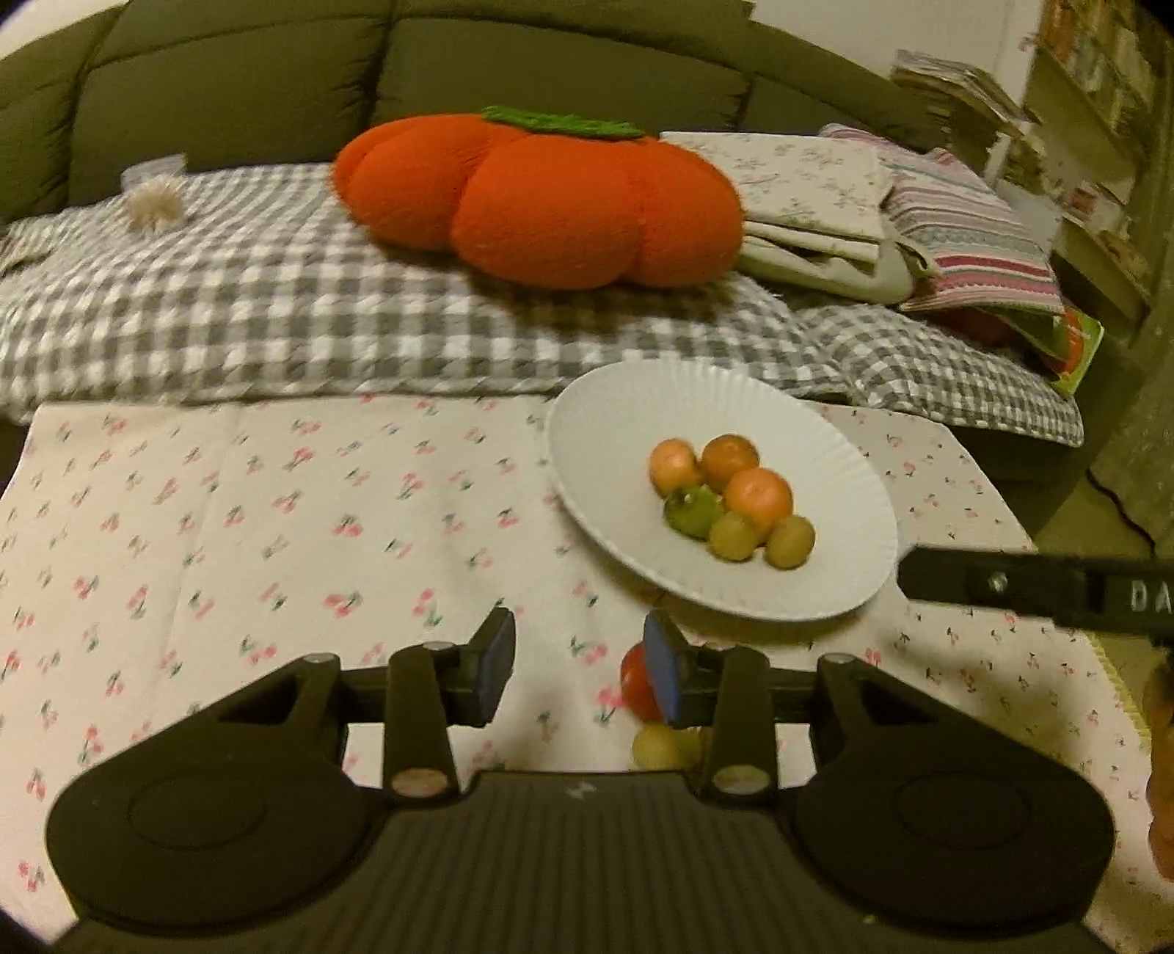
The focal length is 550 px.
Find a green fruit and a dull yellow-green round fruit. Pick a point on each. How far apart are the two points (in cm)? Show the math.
Green fruit: pixel (690, 508), depth ≈ 28.5 cm
Dull yellow-green round fruit: pixel (792, 538), depth ≈ 26.7 cm
Gap in the image plane ≈ 5.3 cm
Depth gap = 28.5 - 26.7 = 1.8 cm
Distance = √(gap in the image plane² + depth gap²) = √(5.3² + 1.8²) = 5.6 cm
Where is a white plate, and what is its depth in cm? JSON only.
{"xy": [605, 425], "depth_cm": 32.5}
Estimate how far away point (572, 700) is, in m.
0.221
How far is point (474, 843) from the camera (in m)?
0.050
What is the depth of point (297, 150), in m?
0.609
